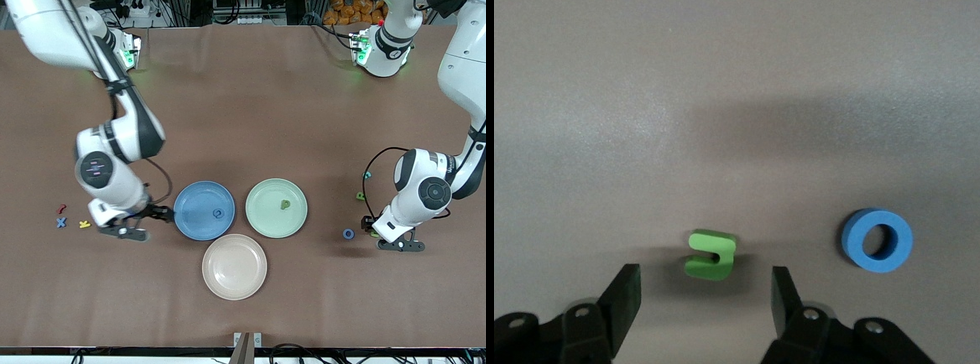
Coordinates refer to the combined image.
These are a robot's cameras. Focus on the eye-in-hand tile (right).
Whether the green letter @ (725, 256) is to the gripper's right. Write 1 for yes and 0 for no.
1
